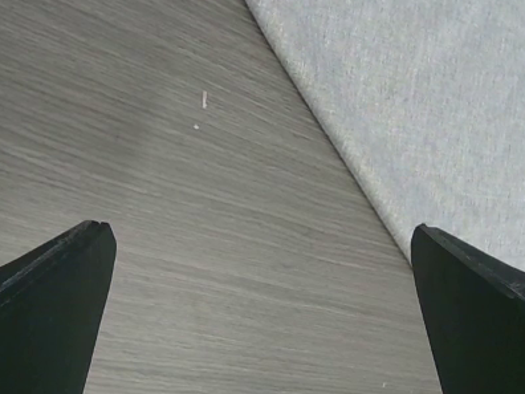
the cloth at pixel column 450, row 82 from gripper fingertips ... 13 inches
